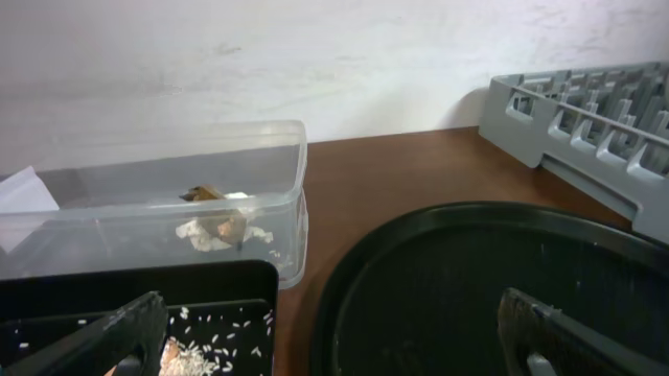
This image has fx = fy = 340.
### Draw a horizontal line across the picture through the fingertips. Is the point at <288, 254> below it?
No.

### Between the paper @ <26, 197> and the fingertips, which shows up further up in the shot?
The paper @ <26, 197> is further up in the shot.

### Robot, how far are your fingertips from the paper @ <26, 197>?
The paper @ <26, 197> is located 17.0 inches from the end effector's fingertips.

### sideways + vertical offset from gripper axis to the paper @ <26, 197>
Aligning the claw with the paper @ <26, 197> in the gripper's frame takes 13.2 inches left and 3.8 inches down.

